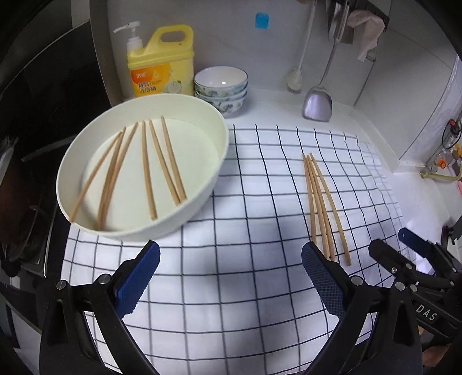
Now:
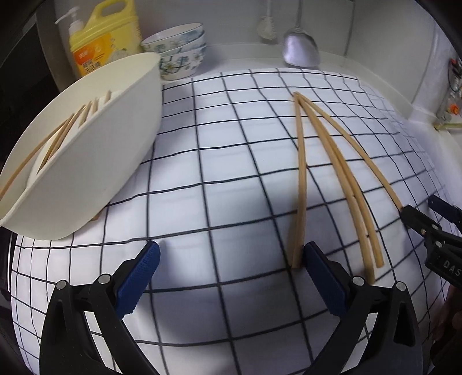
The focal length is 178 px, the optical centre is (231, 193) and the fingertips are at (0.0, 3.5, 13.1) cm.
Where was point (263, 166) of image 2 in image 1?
[279, 211]
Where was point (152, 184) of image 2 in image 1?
[215, 214]
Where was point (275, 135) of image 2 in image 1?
[288, 190]
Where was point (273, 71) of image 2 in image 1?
[293, 130]
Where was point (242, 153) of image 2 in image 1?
[268, 201]
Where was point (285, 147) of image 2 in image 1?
[293, 200]
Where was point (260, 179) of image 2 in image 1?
[277, 219]
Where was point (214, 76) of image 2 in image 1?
[251, 127]
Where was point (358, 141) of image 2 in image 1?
[340, 197]
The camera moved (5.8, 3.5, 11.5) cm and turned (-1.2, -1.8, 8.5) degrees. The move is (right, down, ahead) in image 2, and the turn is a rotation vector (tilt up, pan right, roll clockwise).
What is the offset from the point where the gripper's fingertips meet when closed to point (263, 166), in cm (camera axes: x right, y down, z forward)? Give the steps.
In image 1: (279, 211)
Lens distortion: small
With the camera's turn undone = (279, 211) rotated by (1.2, 1.8, -8.5) degrees = (287, 200)
Shift in y = 200 - 166 = 34 px
Pixels from centre = 200 - 193 = 7 px
Depth = (focal length * move down - pixels from centre * move ahead) / shift = (178 * 3.5 - 7 * 11.5) / 34 = (623 - 80.5) / 34 = 542.5 / 34 = 16.0 cm
Right of the camera = (x - centre x) * depth / focal length = (263 - 231) * 16.0 / 178 = 2.9 cm
Down from the camera = (y - centre y) * depth / focal length = (166 - 193) * 16.0 / 178 = -2.4 cm
Offset = (right, down, depth) - fingertips = (2.9, -2.4, 16.0) - (0.0, 3.5, 13.1) = (2.9, -5.9, 2.9) cm
Is that point where the fingertips would close? no
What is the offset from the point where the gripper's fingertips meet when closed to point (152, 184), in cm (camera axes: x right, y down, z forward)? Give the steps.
In image 1: (215, 214)
Lens distortion: too large to triangulate
Depth by eye ≈ 14.3 cm
Right of the camera ≈ -6.8 cm
Down from the camera ≈ -0.7 cm
Offset = (right, down, depth) - fingertips = (-6.8, -0.7, 14.3) - (0.0, 3.5, 13.1) = (-6.8, -4.2, 1.2) cm
Is that point where the fingertips would close? no
